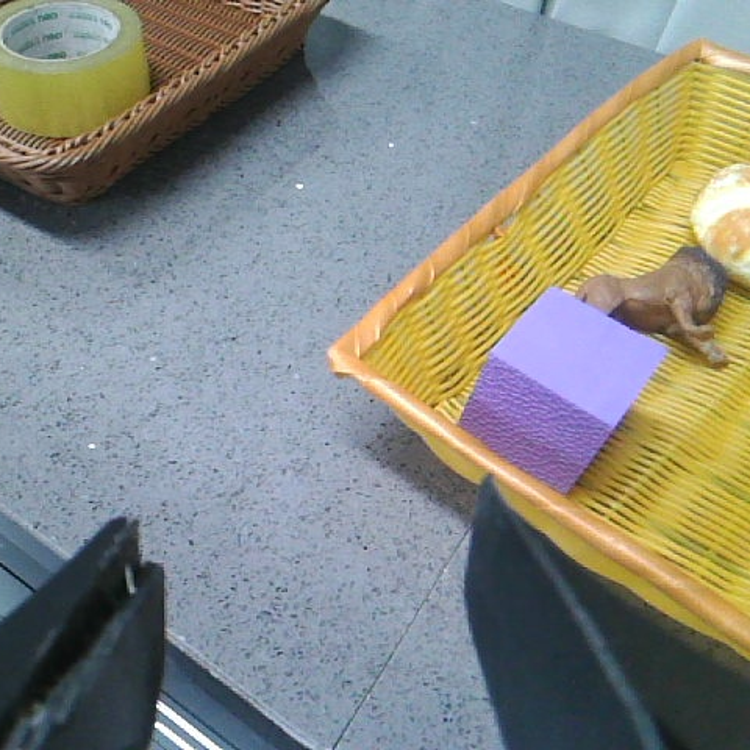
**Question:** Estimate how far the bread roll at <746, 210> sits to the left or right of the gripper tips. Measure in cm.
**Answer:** right: 25.1

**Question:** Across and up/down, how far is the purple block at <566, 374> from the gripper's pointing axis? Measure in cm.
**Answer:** right: 11.2 / down: 5.2

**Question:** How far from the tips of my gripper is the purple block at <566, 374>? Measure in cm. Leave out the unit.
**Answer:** 24.4

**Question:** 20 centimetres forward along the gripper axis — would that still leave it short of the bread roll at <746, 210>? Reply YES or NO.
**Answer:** YES.

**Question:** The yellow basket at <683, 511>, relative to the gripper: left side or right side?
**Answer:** right

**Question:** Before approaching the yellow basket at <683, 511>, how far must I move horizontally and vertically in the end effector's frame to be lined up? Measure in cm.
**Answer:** right: 17.7 / down: 12.4

